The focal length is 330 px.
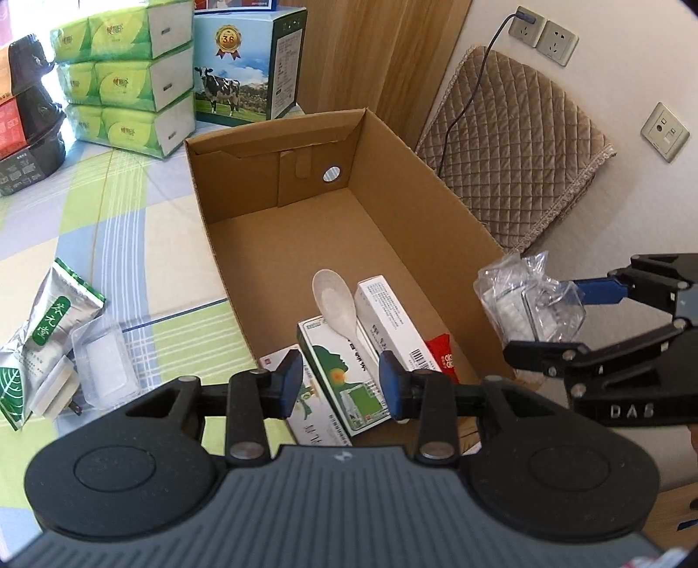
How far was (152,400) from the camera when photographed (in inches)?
3.07

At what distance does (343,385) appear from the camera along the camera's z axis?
26.9 centimetres

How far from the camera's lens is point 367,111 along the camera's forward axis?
34.5 centimetres

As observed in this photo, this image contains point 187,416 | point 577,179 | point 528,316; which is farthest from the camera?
point 577,179

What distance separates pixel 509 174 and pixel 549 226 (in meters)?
0.164

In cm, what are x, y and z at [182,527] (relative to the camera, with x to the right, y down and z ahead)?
(-2.6, 4.0, 3.6)

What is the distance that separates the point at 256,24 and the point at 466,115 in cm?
54.2

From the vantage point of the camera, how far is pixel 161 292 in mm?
319

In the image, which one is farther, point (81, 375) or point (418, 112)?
point (418, 112)

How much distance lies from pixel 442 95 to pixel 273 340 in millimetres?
821

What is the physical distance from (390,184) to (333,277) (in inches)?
5.45

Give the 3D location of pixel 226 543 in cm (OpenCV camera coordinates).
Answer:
(-1.8, 4.0, 3.5)

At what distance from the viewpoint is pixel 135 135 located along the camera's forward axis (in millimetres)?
388

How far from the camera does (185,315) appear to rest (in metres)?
0.312

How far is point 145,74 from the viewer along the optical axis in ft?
0.997

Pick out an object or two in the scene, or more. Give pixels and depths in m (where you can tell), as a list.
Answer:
- white carton (393, 323): 0.264 m
- small clear blister pack (107, 363)
- flat green-and-white carton (340, 376): 0.273 m
- silvery foil tea packet (44, 337)
- checked tablecloth (131, 219): 0.362 m

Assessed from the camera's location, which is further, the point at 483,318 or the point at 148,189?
the point at 148,189

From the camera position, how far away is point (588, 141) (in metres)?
0.440
